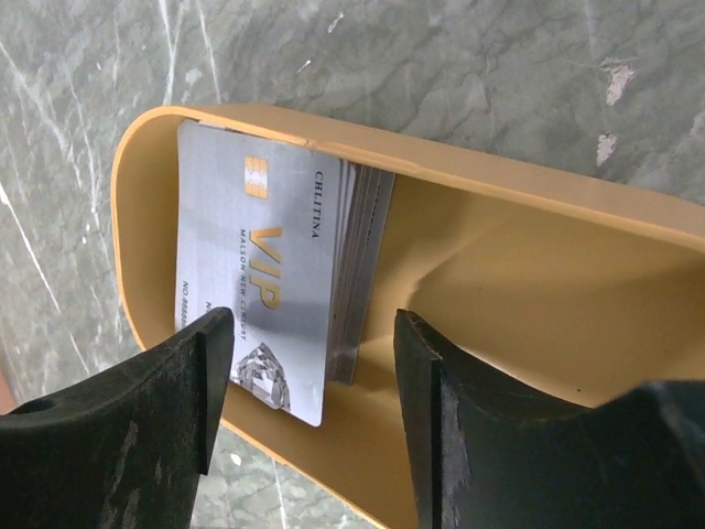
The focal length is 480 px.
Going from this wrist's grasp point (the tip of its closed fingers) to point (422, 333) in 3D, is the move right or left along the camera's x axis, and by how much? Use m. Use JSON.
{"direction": "right", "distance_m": 0.030}

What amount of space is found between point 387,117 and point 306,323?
0.066m

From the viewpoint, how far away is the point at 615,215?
8.1cm

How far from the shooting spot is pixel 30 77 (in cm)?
24.1

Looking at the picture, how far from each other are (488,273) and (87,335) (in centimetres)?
25.5

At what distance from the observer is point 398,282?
0.159m

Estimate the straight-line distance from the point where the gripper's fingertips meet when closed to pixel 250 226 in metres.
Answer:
0.035

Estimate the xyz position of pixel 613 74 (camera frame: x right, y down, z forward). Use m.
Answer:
(0.060, -0.044, 0.112)

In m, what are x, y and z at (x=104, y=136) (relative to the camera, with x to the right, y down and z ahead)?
(-0.119, -0.061, 0.222)

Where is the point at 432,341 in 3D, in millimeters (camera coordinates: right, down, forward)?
(19, 18, 114)

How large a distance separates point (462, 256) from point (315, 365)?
5.5 cm

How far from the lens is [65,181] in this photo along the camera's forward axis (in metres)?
0.252

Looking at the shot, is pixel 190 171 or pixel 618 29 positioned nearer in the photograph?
pixel 618 29

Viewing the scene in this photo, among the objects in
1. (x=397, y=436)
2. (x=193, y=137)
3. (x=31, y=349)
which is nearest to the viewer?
(x=193, y=137)

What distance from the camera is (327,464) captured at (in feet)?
0.487

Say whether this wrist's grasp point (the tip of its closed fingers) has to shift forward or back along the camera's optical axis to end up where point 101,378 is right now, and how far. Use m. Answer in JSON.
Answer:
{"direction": "back", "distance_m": 0.059}

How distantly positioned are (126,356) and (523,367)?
224mm

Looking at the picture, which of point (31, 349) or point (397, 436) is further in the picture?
point (31, 349)

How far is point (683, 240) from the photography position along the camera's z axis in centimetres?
7.7

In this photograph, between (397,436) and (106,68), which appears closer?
(397,436)

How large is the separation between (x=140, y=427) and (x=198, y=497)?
22.9 cm

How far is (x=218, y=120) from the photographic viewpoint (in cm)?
12.2

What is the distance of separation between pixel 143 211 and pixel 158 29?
77 mm

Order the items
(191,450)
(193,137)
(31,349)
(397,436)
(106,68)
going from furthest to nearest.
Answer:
(31,349), (106,68), (397,436), (193,137), (191,450)

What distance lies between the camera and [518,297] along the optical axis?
0.140 meters

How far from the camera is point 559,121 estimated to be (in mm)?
121

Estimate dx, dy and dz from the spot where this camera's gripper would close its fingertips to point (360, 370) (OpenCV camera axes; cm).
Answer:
(1.5, 2.0, 2.5)
